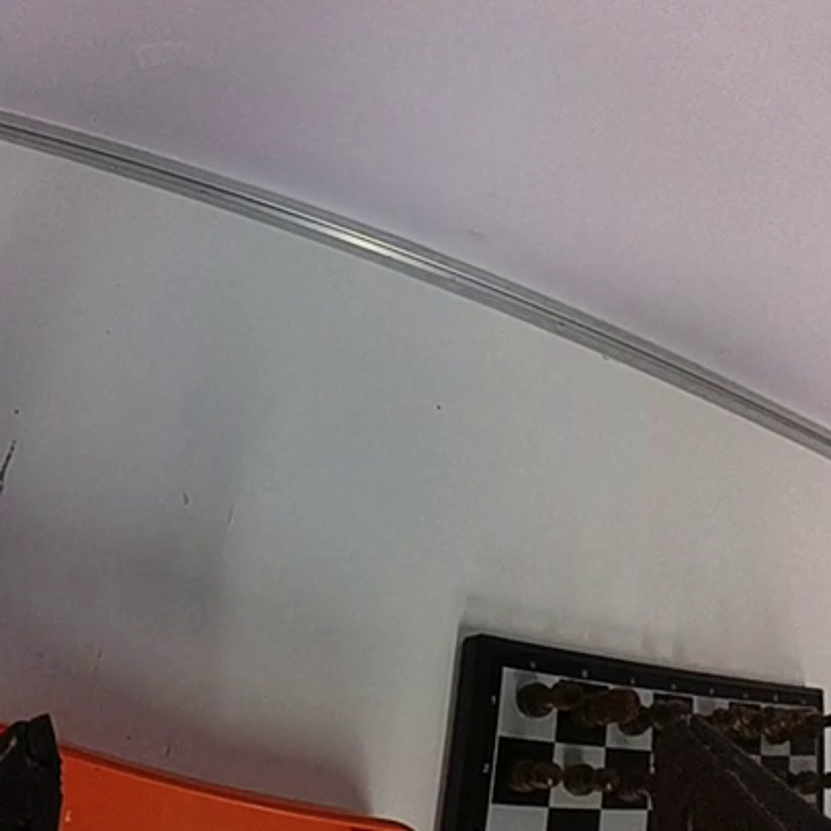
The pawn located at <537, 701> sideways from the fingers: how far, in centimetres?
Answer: 8.3 cm to the right
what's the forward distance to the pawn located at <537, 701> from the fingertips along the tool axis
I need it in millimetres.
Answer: 150 mm
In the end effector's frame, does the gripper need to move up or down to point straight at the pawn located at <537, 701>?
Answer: down
